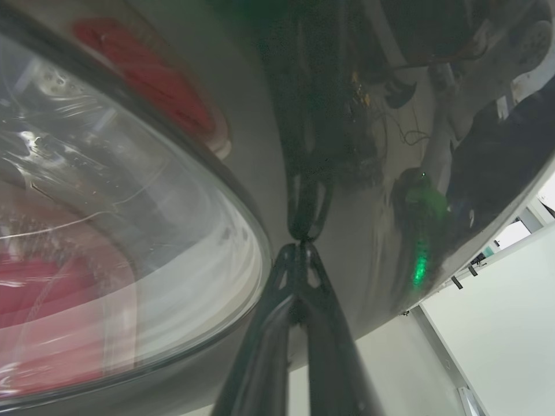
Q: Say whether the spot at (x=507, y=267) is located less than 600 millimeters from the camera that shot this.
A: No
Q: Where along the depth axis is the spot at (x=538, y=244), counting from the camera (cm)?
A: 109.7 centimeters.
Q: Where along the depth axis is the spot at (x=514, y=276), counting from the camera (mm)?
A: The depth is 1141 millimeters.
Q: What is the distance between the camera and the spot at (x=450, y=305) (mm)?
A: 1302 millimeters, roughly.
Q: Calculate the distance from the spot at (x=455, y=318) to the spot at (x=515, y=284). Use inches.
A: Roughly 12.2 inches.
